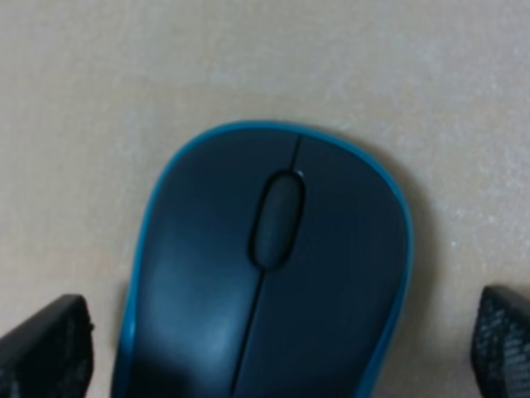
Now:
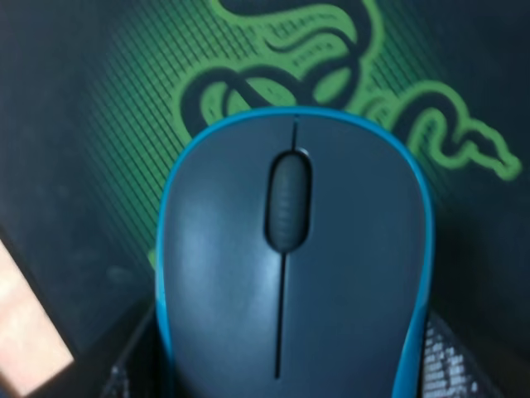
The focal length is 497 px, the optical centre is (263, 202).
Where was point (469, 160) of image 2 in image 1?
out of view
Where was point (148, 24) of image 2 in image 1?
out of view
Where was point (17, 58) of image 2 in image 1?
out of view
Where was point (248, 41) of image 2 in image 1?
out of view
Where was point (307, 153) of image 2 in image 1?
moved
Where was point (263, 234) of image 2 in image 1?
moved
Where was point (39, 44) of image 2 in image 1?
out of view
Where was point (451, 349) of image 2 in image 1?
on the gripper
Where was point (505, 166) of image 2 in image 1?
out of view
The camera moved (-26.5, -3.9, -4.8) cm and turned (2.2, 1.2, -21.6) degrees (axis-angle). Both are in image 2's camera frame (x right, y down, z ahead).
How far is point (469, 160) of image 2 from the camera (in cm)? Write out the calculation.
In image 1: out of view, so can't triangulate
Estimated depth ≈ 20.2 cm
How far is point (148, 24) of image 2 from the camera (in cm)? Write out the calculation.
In image 1: out of view, so can't triangulate
Estimated depth ≈ 20.7 cm
